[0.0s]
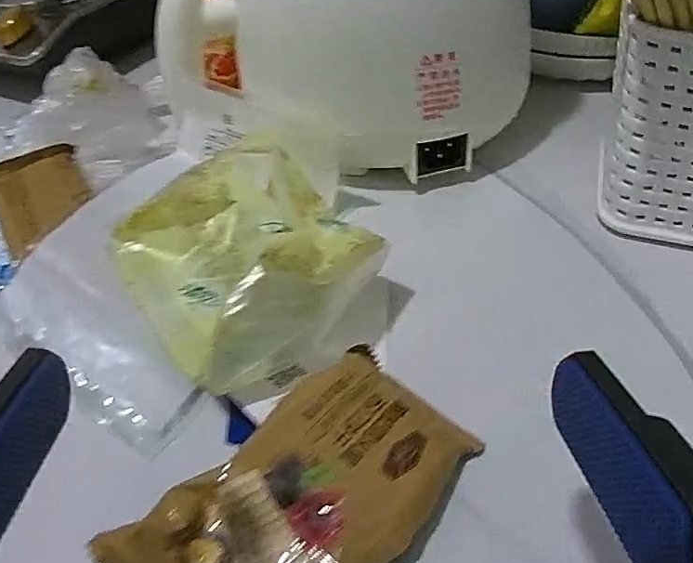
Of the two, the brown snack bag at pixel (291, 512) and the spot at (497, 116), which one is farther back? The spot at (497, 116).
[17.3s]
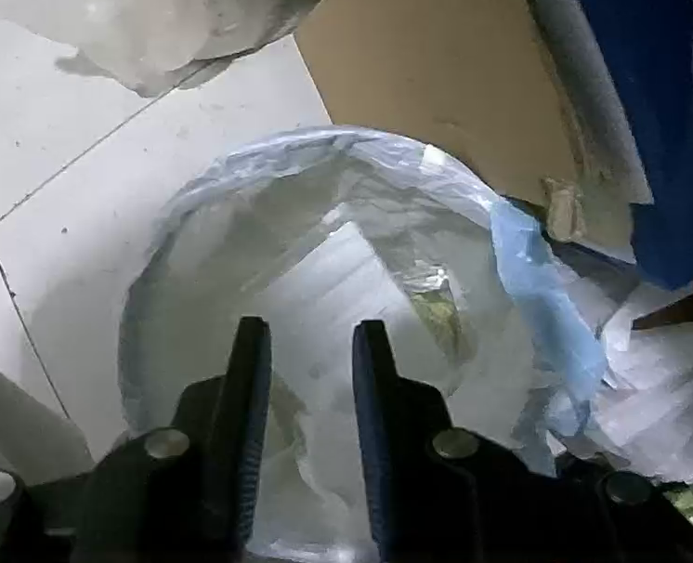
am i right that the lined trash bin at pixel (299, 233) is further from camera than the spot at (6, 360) No.
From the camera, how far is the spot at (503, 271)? 0.267 m.
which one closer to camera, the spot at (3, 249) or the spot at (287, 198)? The spot at (287, 198).
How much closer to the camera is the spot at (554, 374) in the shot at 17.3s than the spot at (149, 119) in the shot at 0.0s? 0.111 m.
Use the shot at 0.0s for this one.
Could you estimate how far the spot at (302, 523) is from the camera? 0.165 m.
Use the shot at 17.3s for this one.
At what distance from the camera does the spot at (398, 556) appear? 0.071 m.
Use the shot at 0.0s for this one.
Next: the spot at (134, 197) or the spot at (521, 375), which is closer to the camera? The spot at (521, 375).
